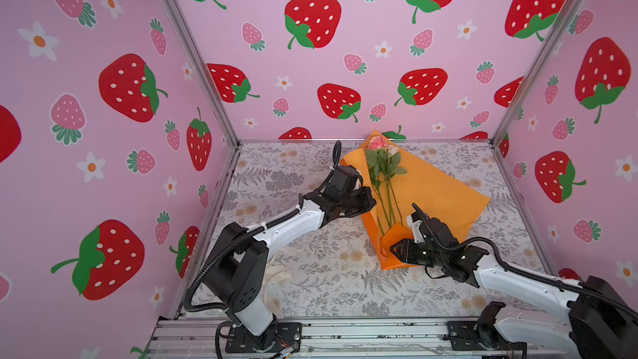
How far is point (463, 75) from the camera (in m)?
1.044
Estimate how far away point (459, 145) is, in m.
1.238
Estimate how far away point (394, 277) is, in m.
0.860
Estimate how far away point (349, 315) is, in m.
0.795
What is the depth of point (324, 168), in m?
1.143
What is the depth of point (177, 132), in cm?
87.1
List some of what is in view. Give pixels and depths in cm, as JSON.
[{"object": "aluminium base rail frame", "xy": [177, 347], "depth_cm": 74.5}]
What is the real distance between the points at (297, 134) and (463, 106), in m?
0.731
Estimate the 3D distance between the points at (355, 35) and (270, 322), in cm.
88.1
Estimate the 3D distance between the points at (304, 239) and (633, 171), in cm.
91.6
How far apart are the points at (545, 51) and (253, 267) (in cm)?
110.5
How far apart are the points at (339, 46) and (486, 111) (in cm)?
67.7
